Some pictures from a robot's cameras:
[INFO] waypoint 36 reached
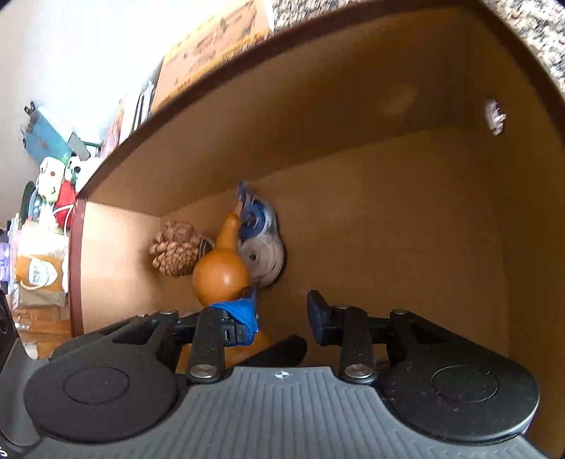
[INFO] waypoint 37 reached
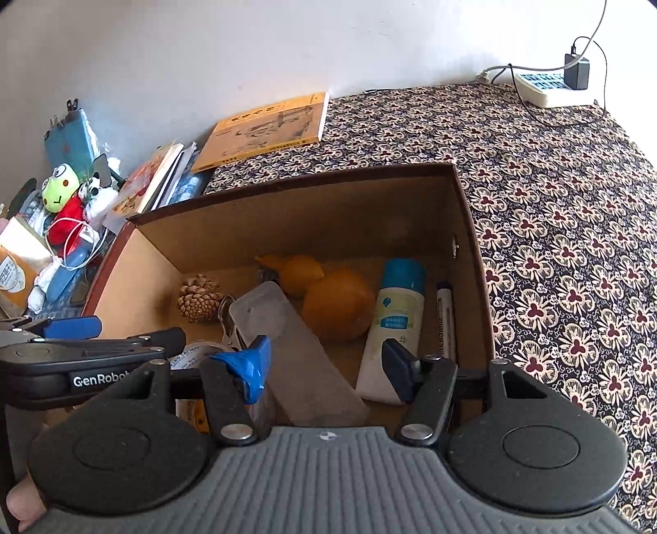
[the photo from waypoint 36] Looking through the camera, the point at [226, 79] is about 11.0 cm away.
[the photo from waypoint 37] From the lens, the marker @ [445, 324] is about 22.3 cm away.
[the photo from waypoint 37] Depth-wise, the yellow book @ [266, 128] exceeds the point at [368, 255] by 21.3 cm.
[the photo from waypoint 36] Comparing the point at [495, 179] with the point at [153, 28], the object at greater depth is the point at [153, 28].
